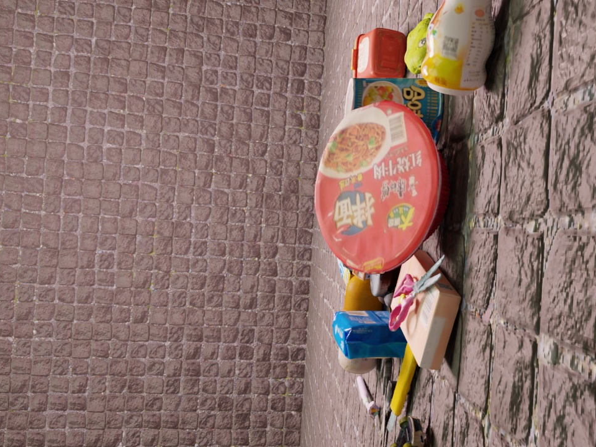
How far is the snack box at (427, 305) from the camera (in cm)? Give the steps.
Opposite edges: (419, 250), (436, 370)
True size ≈ 13.7 cm
Size in the image = √((436 - 419)² + (370 - 250)²) = 121 px
Focal length ≈ 570 px
Distance = focal length × true size / size in the image = 570 × 13.7 / 121 = 64.5 cm
